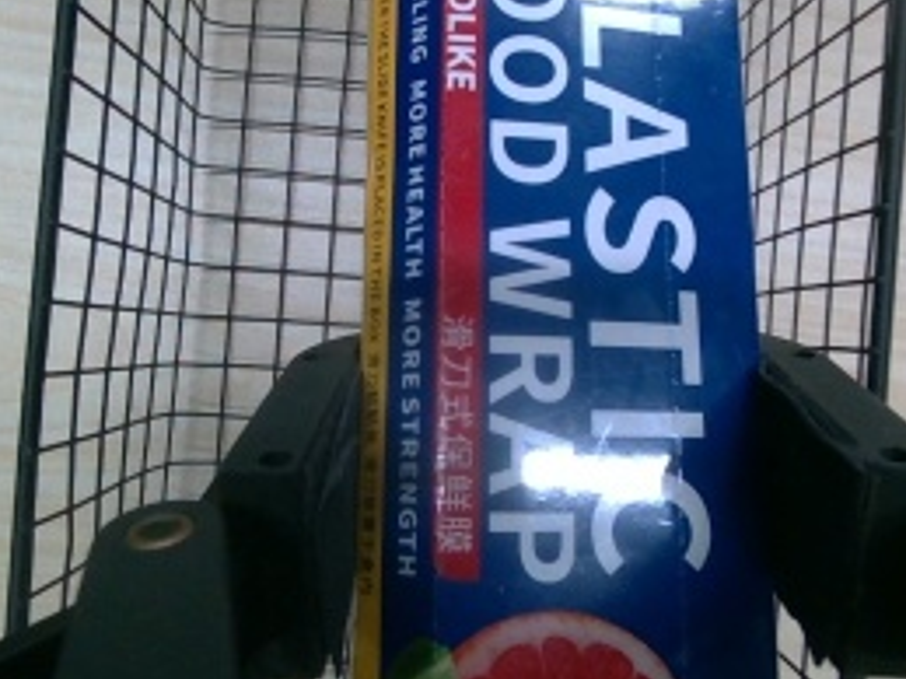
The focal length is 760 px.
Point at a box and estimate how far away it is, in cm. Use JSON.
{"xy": [564, 596], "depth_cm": 8.0}
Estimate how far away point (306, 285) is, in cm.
20.6
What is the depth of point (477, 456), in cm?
8.2
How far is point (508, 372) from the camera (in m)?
0.084
